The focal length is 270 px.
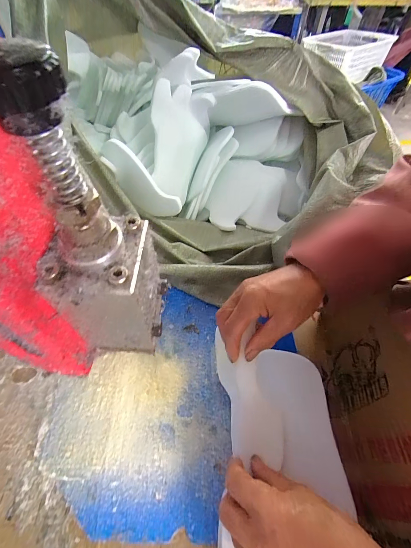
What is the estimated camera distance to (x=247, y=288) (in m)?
0.308

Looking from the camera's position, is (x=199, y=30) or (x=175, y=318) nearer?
(x=175, y=318)

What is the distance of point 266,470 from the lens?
0.297 meters

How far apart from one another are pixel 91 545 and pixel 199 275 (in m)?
0.316

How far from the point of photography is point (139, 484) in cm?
31.5

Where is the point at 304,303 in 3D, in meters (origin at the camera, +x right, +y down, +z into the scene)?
(0.103, 0.028, 0.292)

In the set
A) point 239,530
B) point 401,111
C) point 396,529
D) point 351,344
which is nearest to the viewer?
point 239,530

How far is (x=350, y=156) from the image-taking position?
1.559 feet

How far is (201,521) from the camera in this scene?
0.304 m

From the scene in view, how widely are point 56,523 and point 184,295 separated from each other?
0.293 meters

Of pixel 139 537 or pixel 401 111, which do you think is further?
pixel 401 111

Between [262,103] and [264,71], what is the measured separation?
2.87 inches

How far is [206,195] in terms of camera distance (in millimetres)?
580

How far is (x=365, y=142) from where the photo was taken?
467 mm

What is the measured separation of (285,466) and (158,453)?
0.466 ft

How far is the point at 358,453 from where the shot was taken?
38.4cm

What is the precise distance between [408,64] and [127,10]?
244.4 centimetres

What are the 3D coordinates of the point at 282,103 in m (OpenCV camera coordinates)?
(0.150, -0.338, 0.507)

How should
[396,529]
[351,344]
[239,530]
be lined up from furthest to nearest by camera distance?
[351,344] → [396,529] → [239,530]

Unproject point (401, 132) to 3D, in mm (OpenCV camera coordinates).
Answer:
(1526, -1122, 2080)

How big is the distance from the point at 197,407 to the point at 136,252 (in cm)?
31.4

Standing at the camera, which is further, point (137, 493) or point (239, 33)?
point (239, 33)

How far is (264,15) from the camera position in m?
1.817
